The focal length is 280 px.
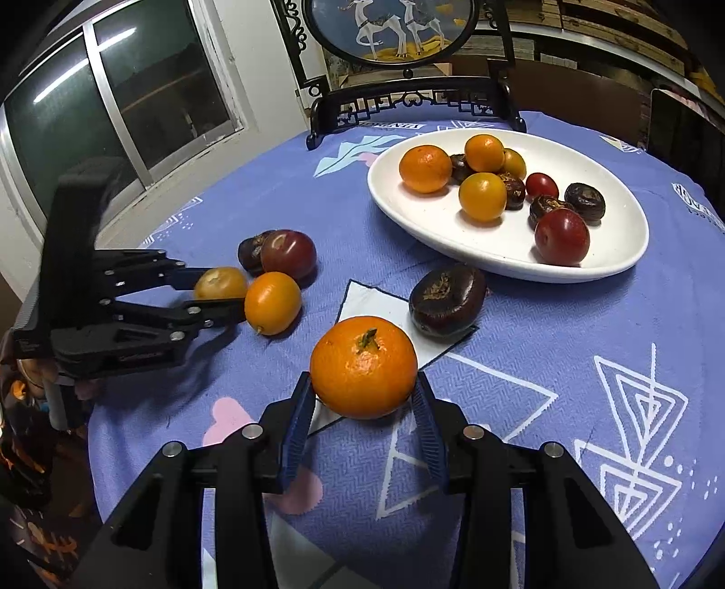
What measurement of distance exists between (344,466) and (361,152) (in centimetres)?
37.7

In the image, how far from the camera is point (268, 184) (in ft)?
1.186

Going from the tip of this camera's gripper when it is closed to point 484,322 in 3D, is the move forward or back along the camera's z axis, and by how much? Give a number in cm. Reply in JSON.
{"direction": "forward", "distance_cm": 2.0}

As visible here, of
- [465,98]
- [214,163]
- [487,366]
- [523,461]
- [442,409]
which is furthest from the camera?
[214,163]

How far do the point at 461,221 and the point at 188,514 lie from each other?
229mm

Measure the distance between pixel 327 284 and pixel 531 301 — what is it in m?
0.137

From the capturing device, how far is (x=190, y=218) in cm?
34.8

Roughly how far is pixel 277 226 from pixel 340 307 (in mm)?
141

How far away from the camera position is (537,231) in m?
0.149

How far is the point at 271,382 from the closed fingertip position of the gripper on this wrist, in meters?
0.060

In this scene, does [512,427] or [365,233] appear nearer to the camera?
[512,427]

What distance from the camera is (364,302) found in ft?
0.580

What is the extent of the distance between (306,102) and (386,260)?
148.7 centimetres

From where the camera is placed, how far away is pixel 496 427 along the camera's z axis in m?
0.111

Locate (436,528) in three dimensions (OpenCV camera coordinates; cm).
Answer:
(3.0, 9.2, 8.7)

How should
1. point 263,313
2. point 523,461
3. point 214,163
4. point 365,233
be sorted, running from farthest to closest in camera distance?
point 214,163 → point 365,233 → point 263,313 → point 523,461

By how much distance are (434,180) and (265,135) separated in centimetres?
132.8

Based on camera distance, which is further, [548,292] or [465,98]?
[465,98]

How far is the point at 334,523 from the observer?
96mm

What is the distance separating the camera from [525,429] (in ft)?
0.347

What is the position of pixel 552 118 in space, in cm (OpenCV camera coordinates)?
(40.6, -41.1, 39.2)

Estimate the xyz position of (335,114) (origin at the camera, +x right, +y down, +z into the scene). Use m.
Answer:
(-0.055, -0.375, 0.443)

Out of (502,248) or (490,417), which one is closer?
(490,417)

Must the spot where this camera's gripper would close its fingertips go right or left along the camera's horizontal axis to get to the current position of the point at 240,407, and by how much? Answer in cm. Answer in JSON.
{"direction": "left", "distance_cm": 7.3}

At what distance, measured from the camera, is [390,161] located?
0.800 feet

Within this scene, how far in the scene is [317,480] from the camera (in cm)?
11.1

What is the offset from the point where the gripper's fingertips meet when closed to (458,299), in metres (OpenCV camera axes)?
(0.044, -0.041, 0.001)
